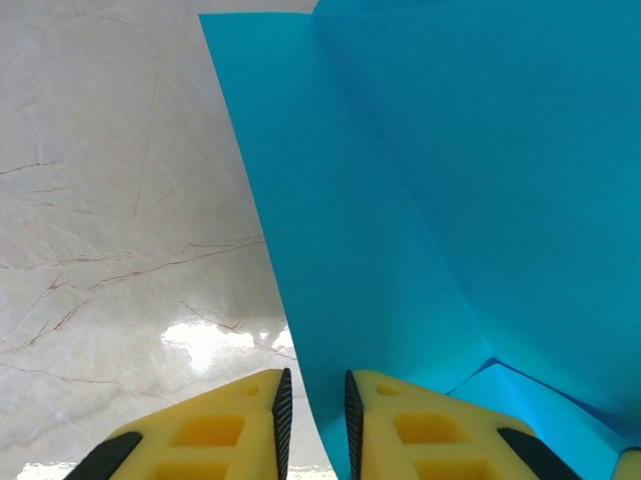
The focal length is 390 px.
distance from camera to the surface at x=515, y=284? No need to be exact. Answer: 9 centimetres.
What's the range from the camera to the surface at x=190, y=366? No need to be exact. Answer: 12 centimetres.
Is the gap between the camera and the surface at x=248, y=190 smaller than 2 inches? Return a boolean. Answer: False
